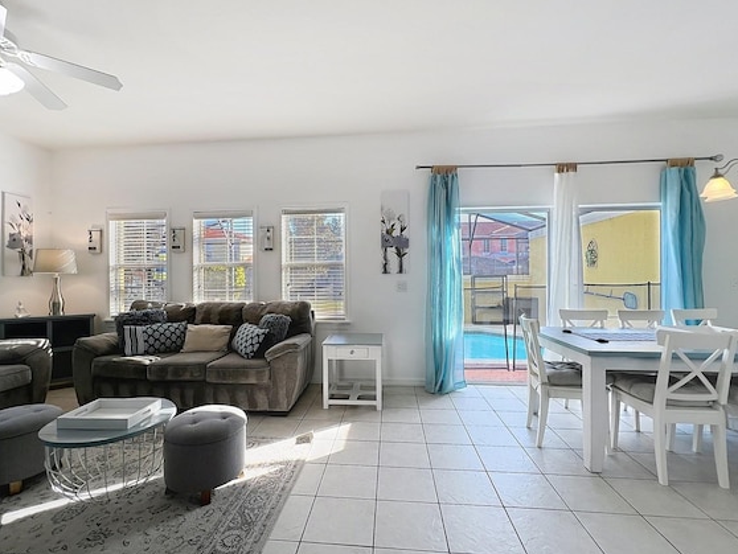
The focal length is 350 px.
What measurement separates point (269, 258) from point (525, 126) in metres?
3.27

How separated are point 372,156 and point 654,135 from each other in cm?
303

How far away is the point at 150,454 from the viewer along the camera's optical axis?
2432 mm

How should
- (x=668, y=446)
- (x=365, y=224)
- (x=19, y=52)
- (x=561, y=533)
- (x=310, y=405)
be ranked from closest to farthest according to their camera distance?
(x=561, y=533) < (x=19, y=52) < (x=668, y=446) < (x=310, y=405) < (x=365, y=224)

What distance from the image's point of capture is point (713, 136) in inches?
150

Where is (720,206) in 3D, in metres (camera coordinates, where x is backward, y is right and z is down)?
(-3.80, 3.69, -0.73)

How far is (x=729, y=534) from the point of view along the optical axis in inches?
67.6

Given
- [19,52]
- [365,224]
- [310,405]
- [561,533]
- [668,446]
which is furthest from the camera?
[365,224]

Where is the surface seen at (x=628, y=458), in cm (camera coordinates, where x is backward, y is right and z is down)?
(-246, 181, 127)

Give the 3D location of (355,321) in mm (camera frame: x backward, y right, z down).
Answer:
(-4044, -175, 532)

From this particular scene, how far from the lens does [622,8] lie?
221cm

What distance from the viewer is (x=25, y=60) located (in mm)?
2103

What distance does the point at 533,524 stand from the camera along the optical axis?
1.77 m

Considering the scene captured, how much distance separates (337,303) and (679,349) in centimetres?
298

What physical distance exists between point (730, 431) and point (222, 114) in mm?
5364

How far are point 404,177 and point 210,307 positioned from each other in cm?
264

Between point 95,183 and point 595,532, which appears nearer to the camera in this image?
point 595,532

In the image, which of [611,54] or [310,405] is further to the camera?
[310,405]

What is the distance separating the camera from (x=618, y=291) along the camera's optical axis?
13.1ft

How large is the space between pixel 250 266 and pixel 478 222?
9.11ft

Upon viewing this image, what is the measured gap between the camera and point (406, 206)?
4.01m

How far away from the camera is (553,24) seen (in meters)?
2.32

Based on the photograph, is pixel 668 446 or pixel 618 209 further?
pixel 618 209
